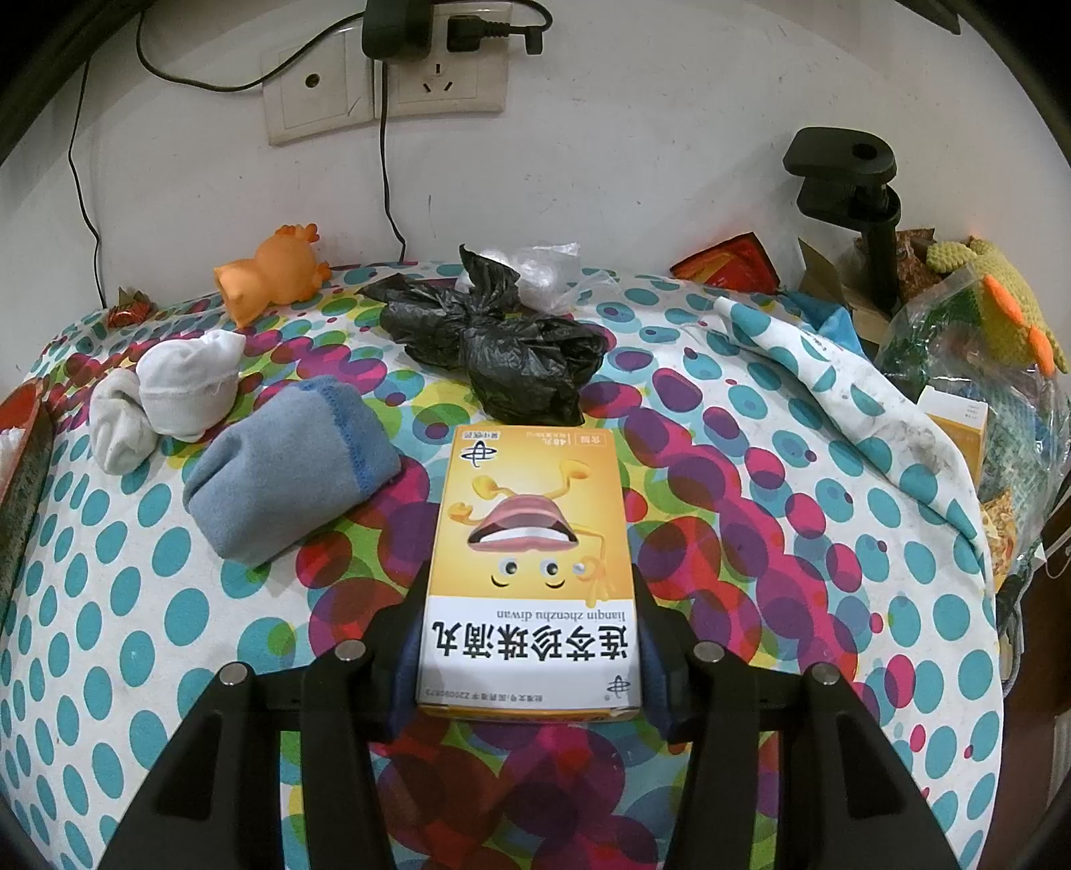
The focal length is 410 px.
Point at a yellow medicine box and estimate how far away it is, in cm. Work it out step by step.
Position in the image: (529, 563)
Opposite edges: (431, 570), (632, 575)
Size in the image = sqrt((632 - 431)^2 + (575 - 570)^2) = 201 px
Physical size ≈ 5.0 cm
Distance from the camera = focal length * physical size / size in the image = 410 * 5.0 / 201 = 10.2 cm
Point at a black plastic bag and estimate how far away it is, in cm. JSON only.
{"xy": [496, 342], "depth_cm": 15.4}
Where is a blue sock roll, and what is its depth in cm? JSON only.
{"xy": [288, 469], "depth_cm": 11.0}
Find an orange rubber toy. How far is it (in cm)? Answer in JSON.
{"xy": [275, 272], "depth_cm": 20.9}
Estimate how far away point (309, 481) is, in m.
0.116
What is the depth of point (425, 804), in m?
0.081
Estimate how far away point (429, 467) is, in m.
0.156
